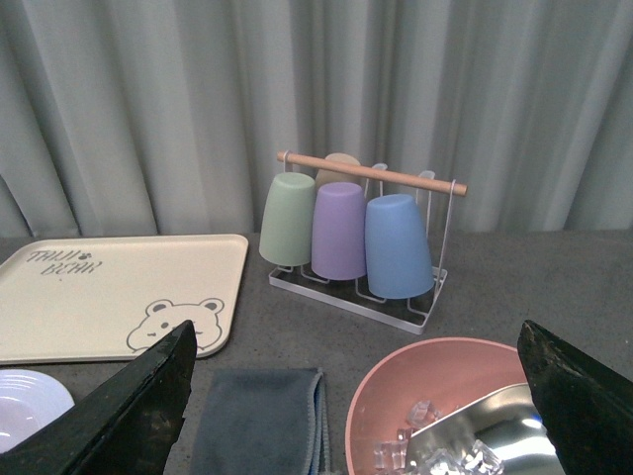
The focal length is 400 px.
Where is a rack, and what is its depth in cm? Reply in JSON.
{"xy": [371, 173], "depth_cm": 48.1}
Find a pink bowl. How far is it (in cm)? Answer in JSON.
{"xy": [396, 387], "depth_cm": 33.2}
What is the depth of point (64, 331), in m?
0.505
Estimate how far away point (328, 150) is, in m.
0.676
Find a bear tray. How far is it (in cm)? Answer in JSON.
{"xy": [110, 291], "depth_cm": 57.4}
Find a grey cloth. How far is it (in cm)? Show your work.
Location: (262, 421)
Endpoints: (200, 421), (326, 421)
Apparent span = 326 - 200 = 126 px
Real span ~ 12.2 cm
Depth = focal length * real span / apparent span = 400 * 12.2 / 126 = 38.7 cm
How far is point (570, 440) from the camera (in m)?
0.082
